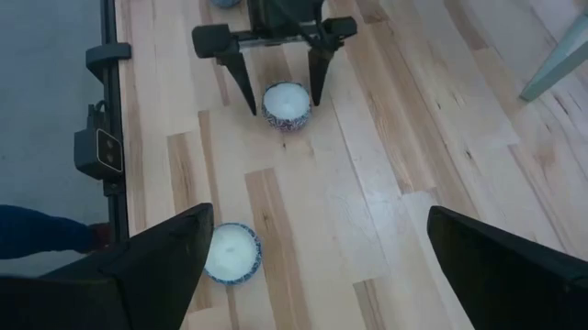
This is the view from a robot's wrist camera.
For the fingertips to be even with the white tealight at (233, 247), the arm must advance 0.16 m.
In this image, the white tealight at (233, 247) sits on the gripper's left.
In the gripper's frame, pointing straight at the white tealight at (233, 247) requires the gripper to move down.
